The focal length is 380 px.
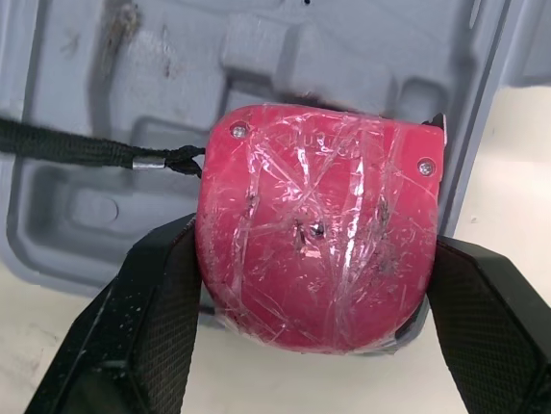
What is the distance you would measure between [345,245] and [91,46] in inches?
3.33

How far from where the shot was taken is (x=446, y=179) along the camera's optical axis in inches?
3.96

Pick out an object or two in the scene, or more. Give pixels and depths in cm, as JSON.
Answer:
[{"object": "red tape measure", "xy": [315, 219], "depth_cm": 8.3}]

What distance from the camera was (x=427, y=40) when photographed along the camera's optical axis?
0.344 feet

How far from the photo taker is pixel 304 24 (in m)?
0.102

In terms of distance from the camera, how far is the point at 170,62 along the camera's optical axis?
107 mm

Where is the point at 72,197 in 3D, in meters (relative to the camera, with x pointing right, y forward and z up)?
(-0.059, 0.110, 0.003)

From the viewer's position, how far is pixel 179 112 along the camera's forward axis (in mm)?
109

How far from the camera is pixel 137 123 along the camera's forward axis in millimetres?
108

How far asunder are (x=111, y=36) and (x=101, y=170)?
0.037 m

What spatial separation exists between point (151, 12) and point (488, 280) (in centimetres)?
10.7

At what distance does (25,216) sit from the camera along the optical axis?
0.104 meters

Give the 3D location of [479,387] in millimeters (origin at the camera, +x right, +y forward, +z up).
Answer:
(39, 71, -35)

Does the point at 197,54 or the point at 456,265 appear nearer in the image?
the point at 456,265

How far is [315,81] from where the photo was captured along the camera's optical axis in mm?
100

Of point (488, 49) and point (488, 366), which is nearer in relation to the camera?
point (488, 366)

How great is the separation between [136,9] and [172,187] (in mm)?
50
